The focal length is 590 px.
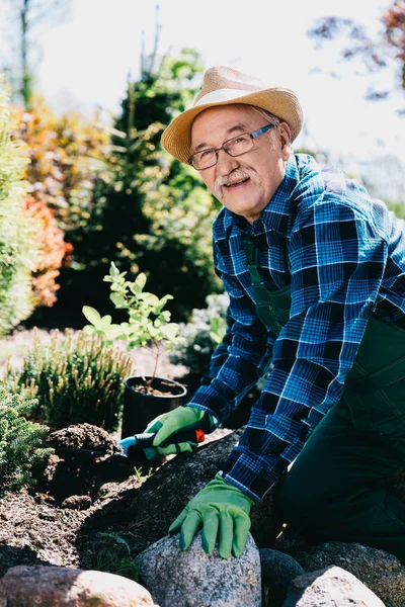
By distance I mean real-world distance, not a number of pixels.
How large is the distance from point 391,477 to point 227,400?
855 mm

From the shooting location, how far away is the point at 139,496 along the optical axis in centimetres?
244

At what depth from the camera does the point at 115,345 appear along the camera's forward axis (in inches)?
203

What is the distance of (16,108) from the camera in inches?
260

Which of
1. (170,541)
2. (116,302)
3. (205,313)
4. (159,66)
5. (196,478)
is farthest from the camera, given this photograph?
(159,66)

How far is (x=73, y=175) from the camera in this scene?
299 inches

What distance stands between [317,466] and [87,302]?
405 cm

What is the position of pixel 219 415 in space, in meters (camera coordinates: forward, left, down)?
(2.63, -0.07, 0.50)

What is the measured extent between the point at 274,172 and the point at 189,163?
1.41ft

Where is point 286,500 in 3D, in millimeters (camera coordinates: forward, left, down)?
(2543, -358, 844)

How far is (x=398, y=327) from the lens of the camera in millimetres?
2289

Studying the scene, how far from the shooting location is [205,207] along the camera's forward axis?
7.12m

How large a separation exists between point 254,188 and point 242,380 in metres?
0.89

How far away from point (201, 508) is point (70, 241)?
4.81 meters

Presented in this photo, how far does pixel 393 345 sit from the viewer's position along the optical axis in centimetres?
231

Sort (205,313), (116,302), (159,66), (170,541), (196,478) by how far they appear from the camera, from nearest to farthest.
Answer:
(170,541), (196,478), (116,302), (205,313), (159,66)

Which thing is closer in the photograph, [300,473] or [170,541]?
[170,541]

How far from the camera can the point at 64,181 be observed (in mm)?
7629

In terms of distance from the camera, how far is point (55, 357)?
11.5ft

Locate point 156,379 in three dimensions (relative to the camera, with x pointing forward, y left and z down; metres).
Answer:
(3.35, 0.26, 0.43)

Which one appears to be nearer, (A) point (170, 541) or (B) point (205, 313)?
(A) point (170, 541)

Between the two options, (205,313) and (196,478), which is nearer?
(196,478)

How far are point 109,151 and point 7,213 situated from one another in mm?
4371
